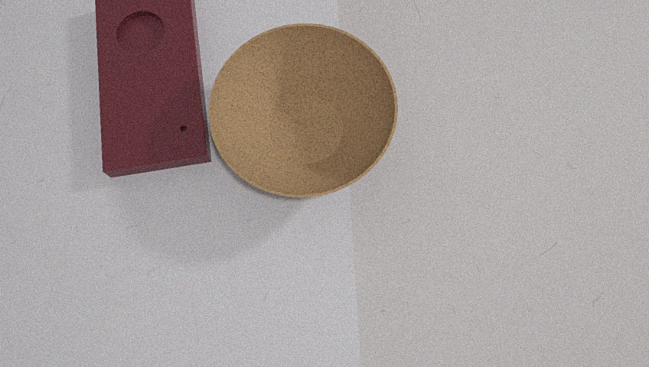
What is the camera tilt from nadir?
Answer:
16 degrees.
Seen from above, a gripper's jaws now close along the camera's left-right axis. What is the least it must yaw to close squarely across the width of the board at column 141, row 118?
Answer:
4 degrees.
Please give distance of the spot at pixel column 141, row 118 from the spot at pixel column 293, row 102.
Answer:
3.7 in.
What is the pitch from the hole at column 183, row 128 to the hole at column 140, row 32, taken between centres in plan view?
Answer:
3.0 in.
